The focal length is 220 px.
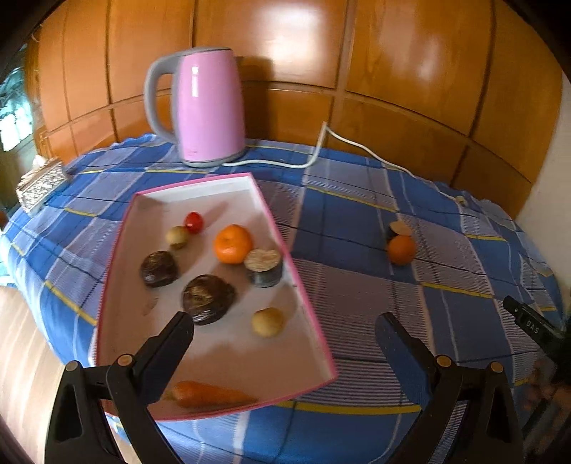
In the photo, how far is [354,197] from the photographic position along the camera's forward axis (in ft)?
1.19

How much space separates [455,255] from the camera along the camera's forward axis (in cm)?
29.1

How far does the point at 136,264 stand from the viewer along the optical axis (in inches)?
8.66

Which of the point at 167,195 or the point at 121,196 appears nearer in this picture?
the point at 167,195

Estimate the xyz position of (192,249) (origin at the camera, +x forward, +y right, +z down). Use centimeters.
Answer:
(24.4, -10.8, 0.1)

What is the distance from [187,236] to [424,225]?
38.2 cm

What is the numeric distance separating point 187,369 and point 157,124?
1.342ft

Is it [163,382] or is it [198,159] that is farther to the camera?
[198,159]

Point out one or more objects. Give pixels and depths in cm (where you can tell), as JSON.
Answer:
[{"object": "carrot", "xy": [211, 394], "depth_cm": 12.6}, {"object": "patterned box", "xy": [39, 188]}, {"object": "pink-rimmed white box", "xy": [307, 303], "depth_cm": 17.5}, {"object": "red fruit", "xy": [193, 221], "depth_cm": 25.1}, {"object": "pink kettle", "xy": [211, 106], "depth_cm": 32.1}]

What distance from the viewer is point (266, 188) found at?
1.149 feet

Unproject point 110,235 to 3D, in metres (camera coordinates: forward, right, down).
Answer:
(0.256, -0.263, -0.021)

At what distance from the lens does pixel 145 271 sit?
190 mm

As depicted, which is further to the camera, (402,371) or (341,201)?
(341,201)

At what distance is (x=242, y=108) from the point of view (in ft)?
1.23

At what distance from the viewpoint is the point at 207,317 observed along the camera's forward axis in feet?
0.55

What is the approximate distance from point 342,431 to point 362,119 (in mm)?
590

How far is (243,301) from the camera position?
0.665 ft

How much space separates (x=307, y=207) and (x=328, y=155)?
0.23 m
